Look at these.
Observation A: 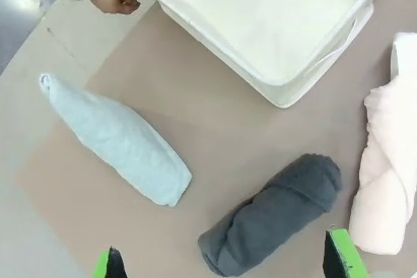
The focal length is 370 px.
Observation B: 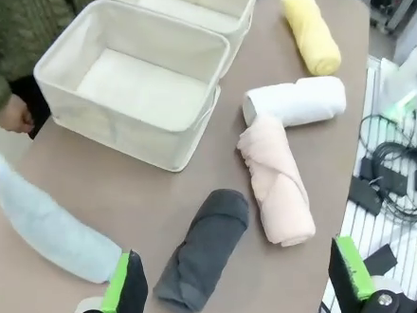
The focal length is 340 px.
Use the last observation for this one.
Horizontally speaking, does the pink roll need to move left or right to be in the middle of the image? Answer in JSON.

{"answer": "left"}

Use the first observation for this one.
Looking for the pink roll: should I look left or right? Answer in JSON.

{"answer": "right"}

